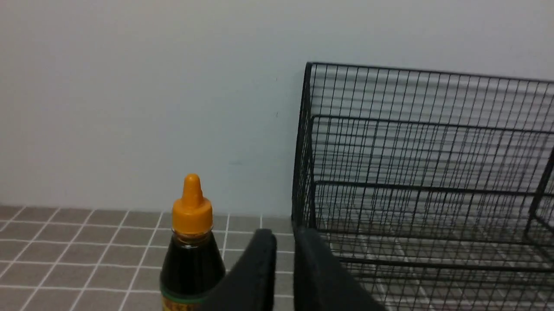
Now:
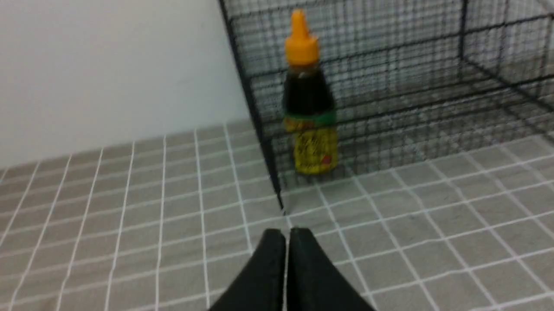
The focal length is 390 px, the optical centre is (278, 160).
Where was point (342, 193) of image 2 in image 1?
out of view
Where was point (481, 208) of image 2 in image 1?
out of view
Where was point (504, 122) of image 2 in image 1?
out of view
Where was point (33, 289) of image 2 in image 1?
out of view
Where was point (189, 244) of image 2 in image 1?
out of view
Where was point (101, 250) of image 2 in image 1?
out of view
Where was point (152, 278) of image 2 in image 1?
out of view
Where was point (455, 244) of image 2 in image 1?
out of view
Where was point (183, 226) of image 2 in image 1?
out of view
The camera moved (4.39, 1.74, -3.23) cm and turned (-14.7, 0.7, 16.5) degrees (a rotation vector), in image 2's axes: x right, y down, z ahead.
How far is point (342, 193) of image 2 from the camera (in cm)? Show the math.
Same point in image 1: out of view, so can't triangulate
Depth by eye ~ 45.8 cm
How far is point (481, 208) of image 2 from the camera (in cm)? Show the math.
Same point in image 1: out of view, so can't triangulate
Depth by eye ~ 41.2 cm
